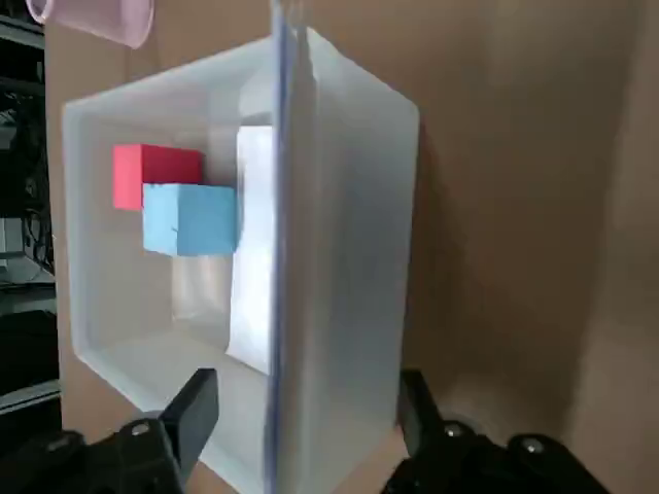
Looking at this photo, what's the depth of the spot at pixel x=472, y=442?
9.7 centimetres
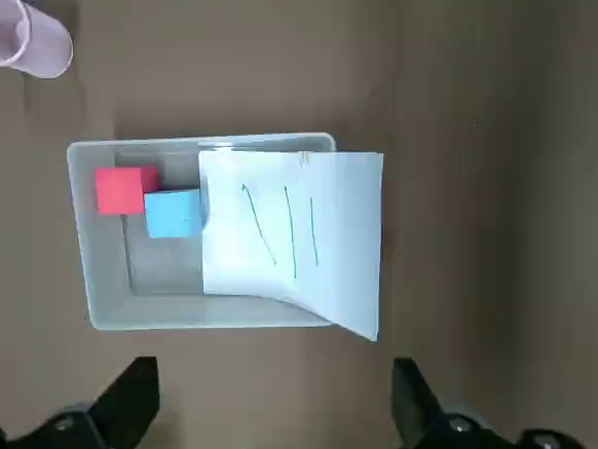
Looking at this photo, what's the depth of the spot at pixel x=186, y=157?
57.5 centimetres
